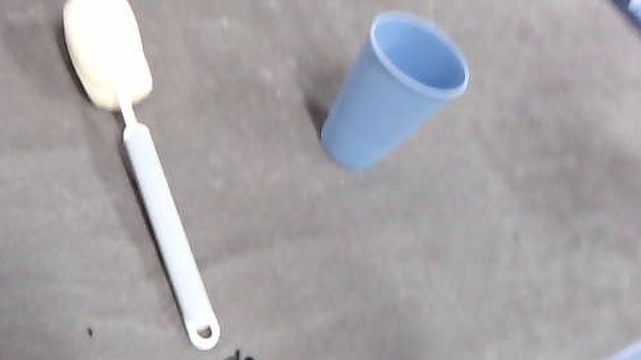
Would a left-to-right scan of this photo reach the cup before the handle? No.
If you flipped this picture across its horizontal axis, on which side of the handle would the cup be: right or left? Right.
